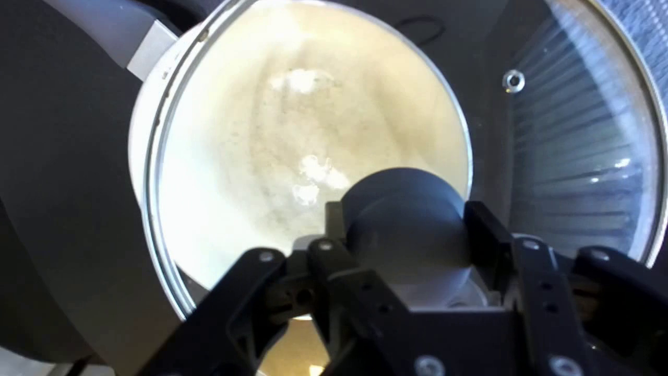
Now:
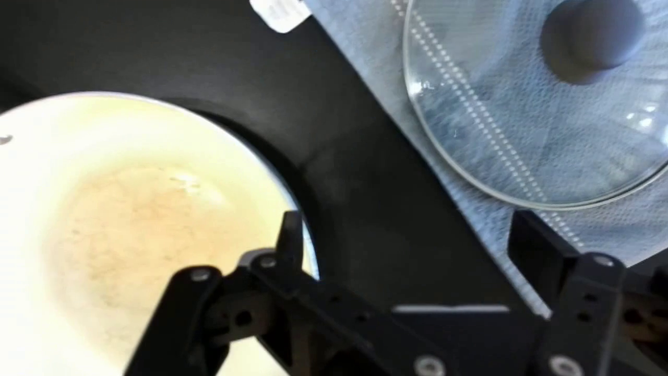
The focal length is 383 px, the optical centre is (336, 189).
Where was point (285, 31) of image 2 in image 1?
out of view
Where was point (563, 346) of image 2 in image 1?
on the gripper
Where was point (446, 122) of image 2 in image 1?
out of view
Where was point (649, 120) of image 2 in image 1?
out of view
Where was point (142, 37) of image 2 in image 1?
out of view
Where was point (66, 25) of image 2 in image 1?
out of view
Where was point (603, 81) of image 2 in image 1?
out of view
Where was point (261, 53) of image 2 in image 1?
out of view
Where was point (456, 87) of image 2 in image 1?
out of view
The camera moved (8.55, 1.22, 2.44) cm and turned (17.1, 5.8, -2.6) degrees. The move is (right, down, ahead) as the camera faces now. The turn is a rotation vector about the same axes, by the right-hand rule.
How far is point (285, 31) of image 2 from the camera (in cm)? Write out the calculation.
Match in image 1: out of view, so can't triangulate
Depth by eye ~ 30.9 cm
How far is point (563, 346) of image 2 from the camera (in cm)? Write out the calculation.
Match in image 1: it moves with the camera, so can't triangulate
Depth by eye ~ 7.4 cm
